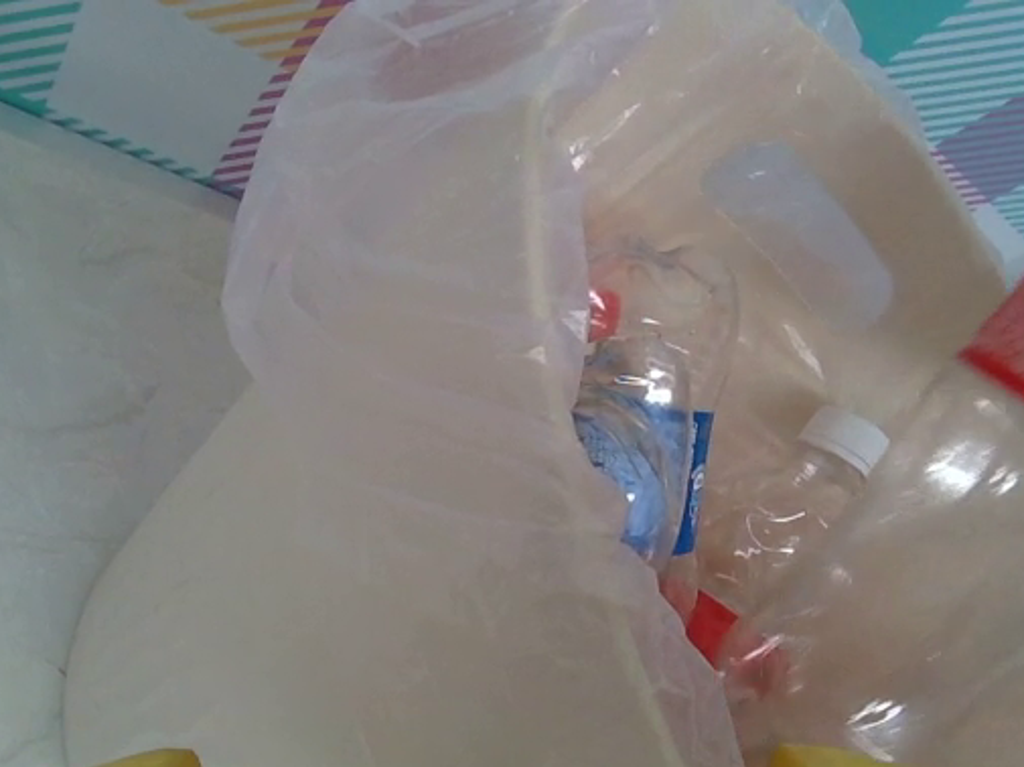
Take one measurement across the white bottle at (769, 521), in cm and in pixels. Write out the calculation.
Real size ≈ 3.6 cm
Opposite edges: (731, 488), (802, 551)
Apparent size = √((802 − 731)² + (551 − 488)²) = 95 px
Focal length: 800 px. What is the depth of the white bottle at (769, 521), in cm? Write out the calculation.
Depth = focal length × real size / apparent size = 800 × 3.6 / 95 = 30.3 cm
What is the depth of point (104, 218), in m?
0.393
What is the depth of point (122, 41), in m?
0.374
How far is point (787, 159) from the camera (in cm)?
24.3
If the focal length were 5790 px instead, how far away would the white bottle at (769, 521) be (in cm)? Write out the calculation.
Depth = focal length × real size / apparent size = 5790 × 3.6 / 95 = 219.4 cm
